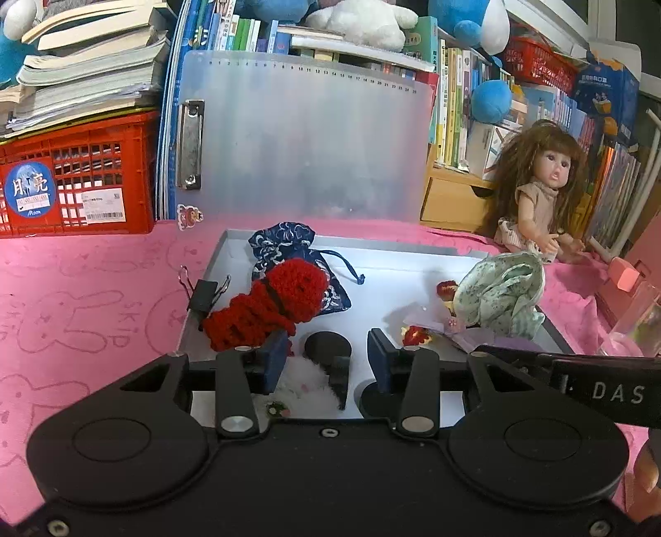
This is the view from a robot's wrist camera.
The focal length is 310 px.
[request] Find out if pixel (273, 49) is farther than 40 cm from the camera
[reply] No
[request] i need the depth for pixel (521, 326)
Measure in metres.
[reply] Around 0.195 m
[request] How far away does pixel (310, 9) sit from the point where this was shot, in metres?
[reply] Around 0.359 m
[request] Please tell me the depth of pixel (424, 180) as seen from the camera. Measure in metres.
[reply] Around 0.420 m
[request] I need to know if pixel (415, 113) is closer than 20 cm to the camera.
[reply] No
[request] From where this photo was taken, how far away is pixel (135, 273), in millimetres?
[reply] Around 250 mm
